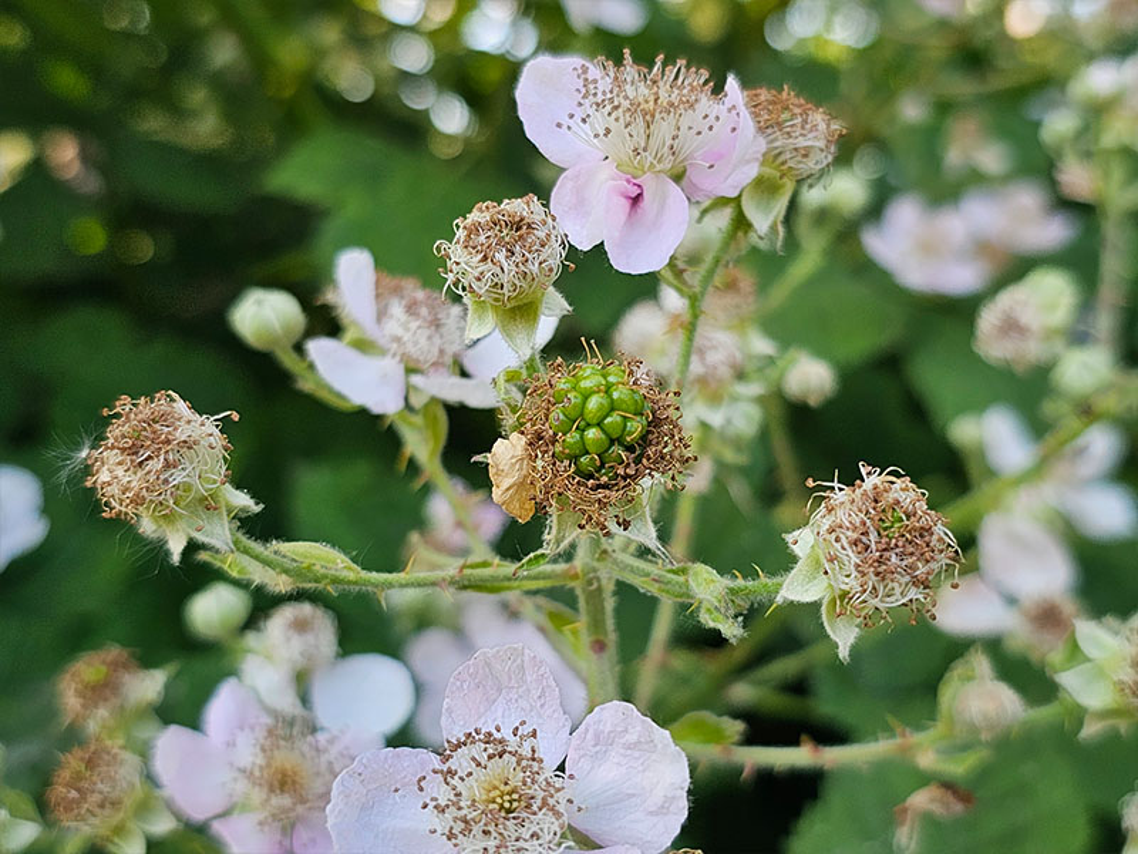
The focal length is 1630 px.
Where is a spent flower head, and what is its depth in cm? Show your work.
Position in the image: (596, 440)
Opposite edges: (495, 481), (677, 409)
Span in pixels = √((677 - 495)² + (481 - 409)²) = 196 px
Physical span ≈ 1.6 cm
Depth = focal length · physical span / span in pixels = 1630 · 1.6 / 196 = 13.3 cm
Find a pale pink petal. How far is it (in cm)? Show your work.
Position in the image: (507, 699)
Opposite edges: (451, 678), (568, 720)
Span in pixels = √((568 - 451)² + (720 - 678)²) = 124 px
Physical span ≈ 1.1 cm
Depth = focal length · physical span / span in pixels = 1630 · 1.1 / 124 = 14.5 cm
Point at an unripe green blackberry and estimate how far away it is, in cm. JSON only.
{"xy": [598, 419], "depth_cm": 13.2}
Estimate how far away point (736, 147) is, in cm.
14.7
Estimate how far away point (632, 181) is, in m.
0.150
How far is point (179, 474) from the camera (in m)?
0.139
